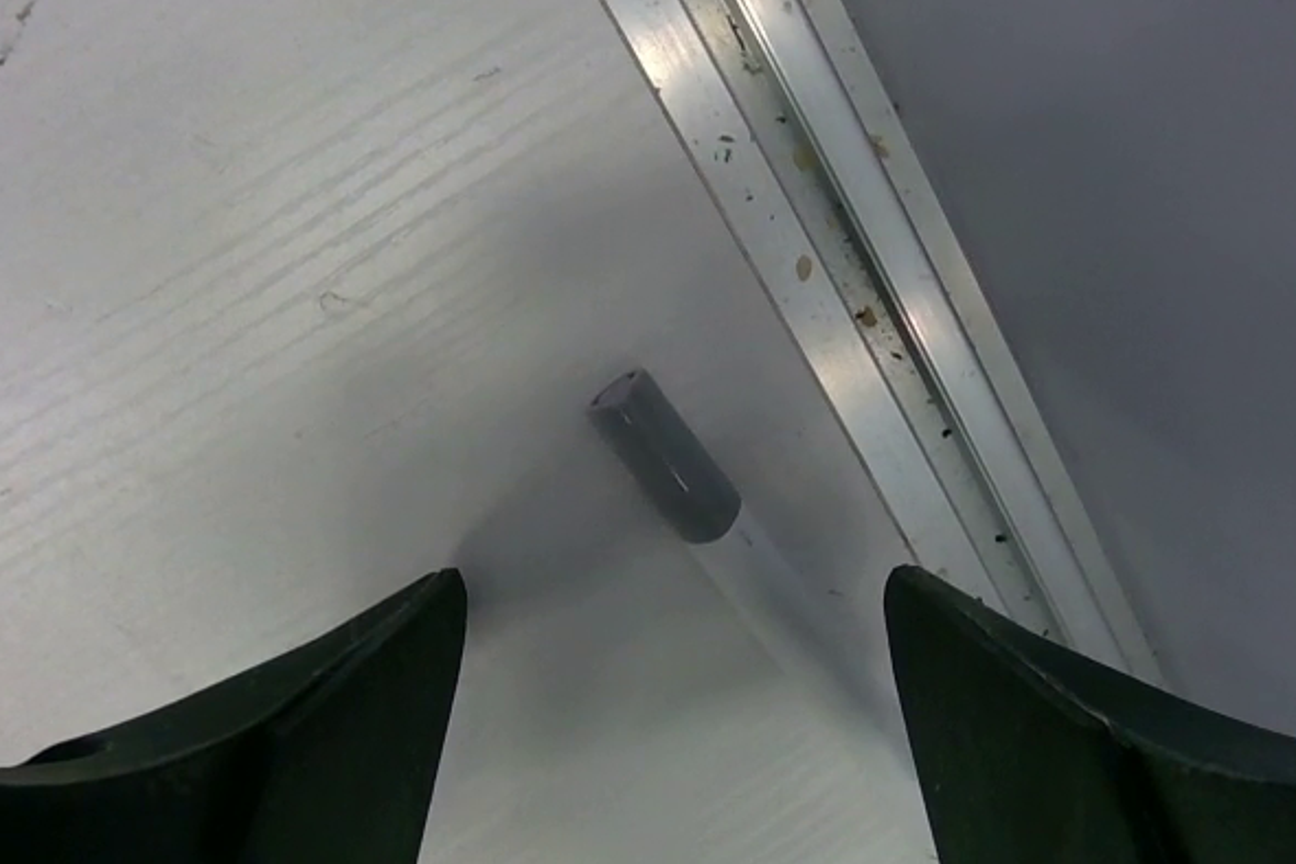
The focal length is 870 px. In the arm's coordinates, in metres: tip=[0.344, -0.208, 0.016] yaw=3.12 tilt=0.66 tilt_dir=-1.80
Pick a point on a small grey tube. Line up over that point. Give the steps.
Small grey tube: at (634, 417)
Going straight down, the gripper lands at: (665, 533)
Offset right in the picture ~ -0.006 m
Offset up in the picture ~ 0.022 m
Picture right, in the arm's axes = (cos(yaw), sin(yaw)) = (cos(3.12), sin(3.12)) = (-1.000, 0.022)
Picture up, in the arm's axes = (-sin(yaw), cos(yaw)) = (-0.022, -1.000)
Move = offset right * picture right + offset up * picture up = -0.006 * (-1.000, 0.022) + 0.022 * (-0.022, -1.000) = (0.006, -0.022) m
New position = tip + move = (0.344, -0.208) + (0.006, -0.022) = (0.350, -0.230) m
Length of the move = sqrt(0.006**2 + (-0.022)**2) = 0.023 m
Lined up before the move (within 0.02 m)? 0.023 >= 0.02, so no
